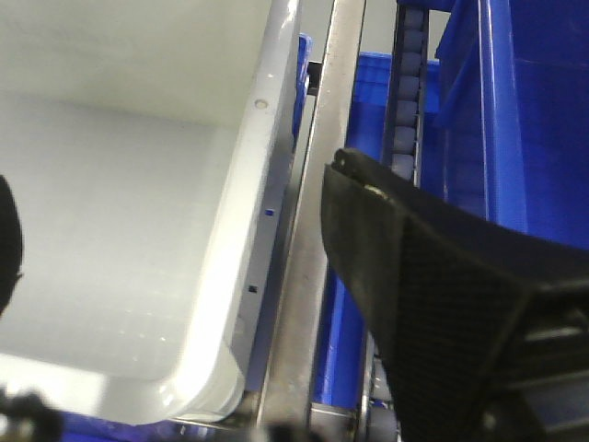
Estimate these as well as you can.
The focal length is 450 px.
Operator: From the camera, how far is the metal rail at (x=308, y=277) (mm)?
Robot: 383
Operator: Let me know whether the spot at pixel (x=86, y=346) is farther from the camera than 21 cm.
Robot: Yes
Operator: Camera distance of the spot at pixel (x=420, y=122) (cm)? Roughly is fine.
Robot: 50
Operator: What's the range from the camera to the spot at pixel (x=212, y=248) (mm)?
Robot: 197
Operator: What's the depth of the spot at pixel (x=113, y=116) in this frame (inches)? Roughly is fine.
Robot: 19
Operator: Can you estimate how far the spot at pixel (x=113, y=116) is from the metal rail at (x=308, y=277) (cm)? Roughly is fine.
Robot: 27
